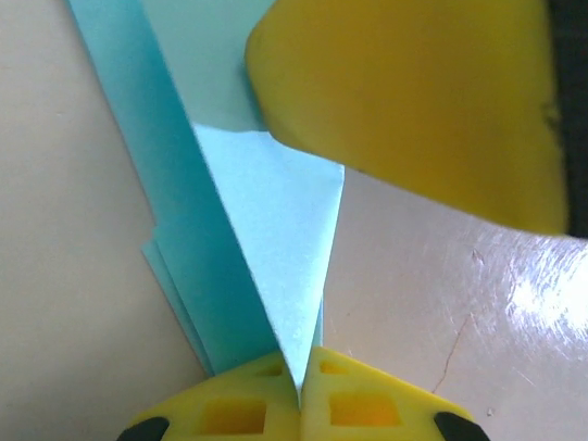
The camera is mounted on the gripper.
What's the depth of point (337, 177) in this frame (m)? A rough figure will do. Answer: About 0.10 m.
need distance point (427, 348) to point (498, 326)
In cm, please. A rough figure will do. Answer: About 3 cm.
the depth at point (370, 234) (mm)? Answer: About 106 mm.
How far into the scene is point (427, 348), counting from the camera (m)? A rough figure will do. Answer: About 0.12 m.
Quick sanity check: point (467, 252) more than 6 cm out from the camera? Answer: Yes.
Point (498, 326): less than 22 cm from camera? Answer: Yes.
